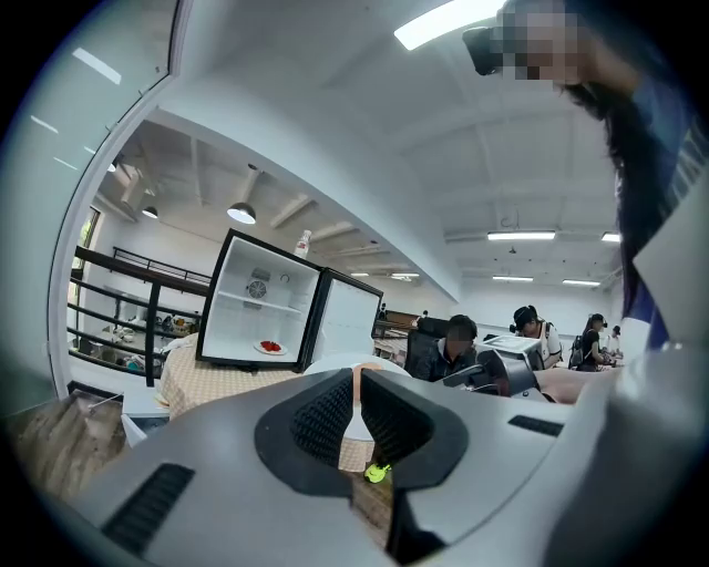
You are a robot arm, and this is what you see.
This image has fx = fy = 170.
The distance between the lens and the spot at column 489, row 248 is 3.79 meters.
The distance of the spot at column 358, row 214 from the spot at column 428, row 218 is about 2.14 meters.
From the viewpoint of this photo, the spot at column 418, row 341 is 1.49 meters away.
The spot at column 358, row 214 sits 1.95 meters from the camera.
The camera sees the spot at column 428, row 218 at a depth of 3.33 meters.
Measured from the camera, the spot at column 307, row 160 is 1.44 meters away.
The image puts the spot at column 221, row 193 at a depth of 3.38 meters.
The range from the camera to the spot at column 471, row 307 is 5.18 meters.
